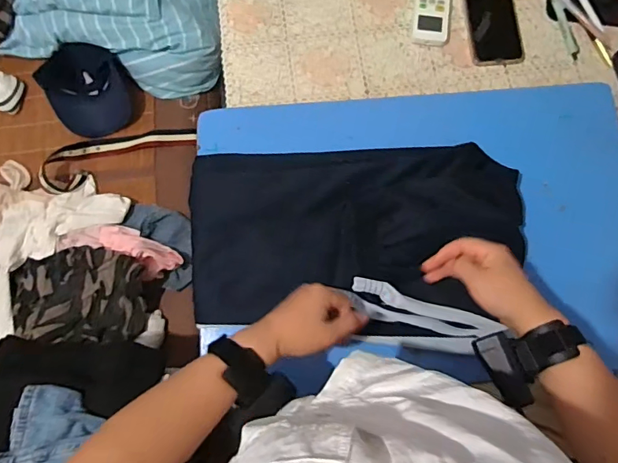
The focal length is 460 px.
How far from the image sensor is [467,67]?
27.22 inches

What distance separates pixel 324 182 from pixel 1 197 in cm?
78.7

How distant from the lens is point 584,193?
622mm

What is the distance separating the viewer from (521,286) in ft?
1.49

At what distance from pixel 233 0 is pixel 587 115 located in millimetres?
563

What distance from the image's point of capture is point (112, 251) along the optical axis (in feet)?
2.88

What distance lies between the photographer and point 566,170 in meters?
0.63

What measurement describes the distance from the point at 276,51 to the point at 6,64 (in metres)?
0.75

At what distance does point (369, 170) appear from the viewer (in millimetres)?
605

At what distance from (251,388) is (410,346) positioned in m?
0.21

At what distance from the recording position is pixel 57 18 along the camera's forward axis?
99.7 cm

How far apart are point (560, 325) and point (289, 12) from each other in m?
0.59

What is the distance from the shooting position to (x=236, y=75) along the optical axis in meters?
0.70

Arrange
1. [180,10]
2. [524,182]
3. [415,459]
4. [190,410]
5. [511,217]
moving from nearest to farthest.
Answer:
[415,459] → [190,410] → [511,217] → [524,182] → [180,10]

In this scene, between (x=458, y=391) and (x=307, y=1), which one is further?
(x=307, y=1)

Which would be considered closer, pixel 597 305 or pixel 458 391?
pixel 458 391

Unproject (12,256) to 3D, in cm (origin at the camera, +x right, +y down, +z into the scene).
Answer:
(-58.3, 4.8, 93.4)

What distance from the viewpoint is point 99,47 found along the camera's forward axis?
1.04 m

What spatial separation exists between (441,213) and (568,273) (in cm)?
19.9

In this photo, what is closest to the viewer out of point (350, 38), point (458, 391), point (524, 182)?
point (458, 391)

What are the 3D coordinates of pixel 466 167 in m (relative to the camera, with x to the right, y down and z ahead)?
(0.218, -0.089, 0.626)

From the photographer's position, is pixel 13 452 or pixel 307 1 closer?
pixel 13 452

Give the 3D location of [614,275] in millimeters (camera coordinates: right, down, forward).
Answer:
(404, 58, 596)
